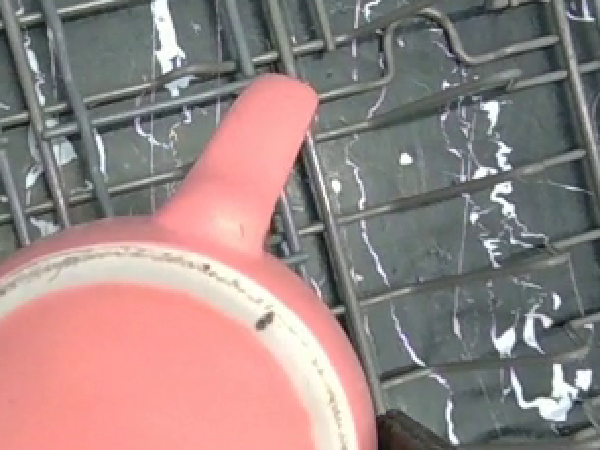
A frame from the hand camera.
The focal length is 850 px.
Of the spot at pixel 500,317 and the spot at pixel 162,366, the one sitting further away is the spot at pixel 500,317.
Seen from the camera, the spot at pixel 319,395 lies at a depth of ten centimetres.
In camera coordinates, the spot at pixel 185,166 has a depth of twenty-eight centimetres.
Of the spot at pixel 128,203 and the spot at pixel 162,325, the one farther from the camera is the spot at pixel 128,203.
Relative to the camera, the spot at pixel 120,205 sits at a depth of twenty-seven centimetres.
